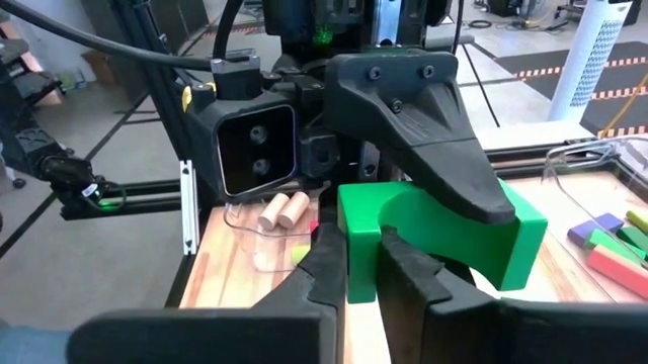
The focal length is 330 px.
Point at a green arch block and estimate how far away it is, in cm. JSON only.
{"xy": [496, 248], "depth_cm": 10.8}
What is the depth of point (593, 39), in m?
1.627
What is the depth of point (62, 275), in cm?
150.9
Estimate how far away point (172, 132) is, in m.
0.501
